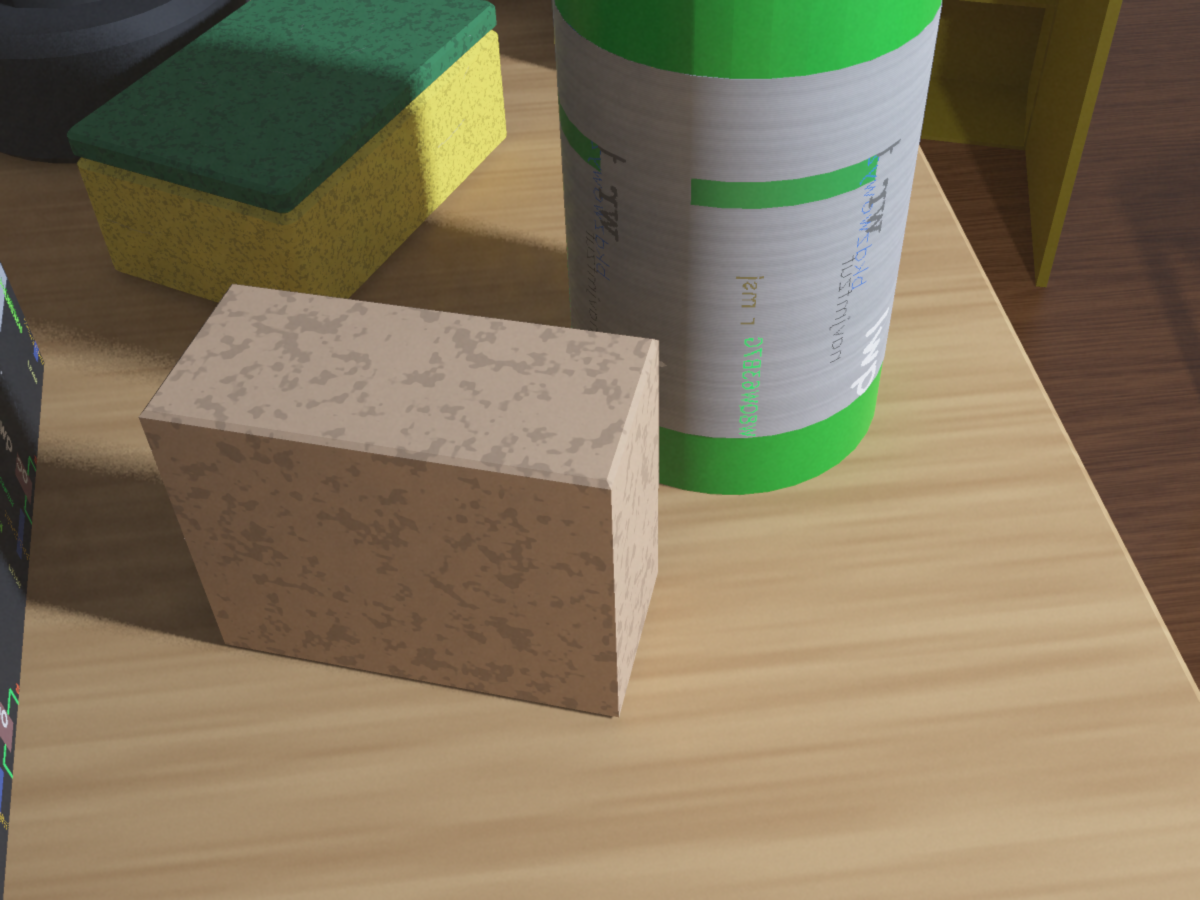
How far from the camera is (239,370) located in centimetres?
19.0

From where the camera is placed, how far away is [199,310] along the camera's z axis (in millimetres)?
289

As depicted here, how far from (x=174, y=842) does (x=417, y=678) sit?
0.044 meters

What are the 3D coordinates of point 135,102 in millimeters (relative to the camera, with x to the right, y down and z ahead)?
(-99, -74, 280)

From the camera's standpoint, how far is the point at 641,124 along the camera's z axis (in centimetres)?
19.5

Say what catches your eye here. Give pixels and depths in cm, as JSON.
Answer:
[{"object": "box", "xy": [418, 491], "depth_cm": 18.2}]

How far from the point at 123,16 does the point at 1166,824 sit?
28.0 centimetres

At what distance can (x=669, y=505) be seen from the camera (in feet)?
0.798

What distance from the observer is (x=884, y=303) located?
23.1 cm

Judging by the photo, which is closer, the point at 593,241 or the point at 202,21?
the point at 593,241

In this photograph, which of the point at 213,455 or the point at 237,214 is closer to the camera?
the point at 213,455

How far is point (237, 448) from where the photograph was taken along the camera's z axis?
185 millimetres

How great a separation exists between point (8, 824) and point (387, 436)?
8.7cm

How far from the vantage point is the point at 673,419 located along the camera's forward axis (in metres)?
0.234

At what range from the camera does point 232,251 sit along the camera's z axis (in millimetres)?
273

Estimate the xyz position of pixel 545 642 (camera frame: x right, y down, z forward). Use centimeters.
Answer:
(-0.8, 2.9, 20.0)

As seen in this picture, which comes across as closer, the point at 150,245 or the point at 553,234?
the point at 150,245

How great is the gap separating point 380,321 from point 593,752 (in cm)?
7.5
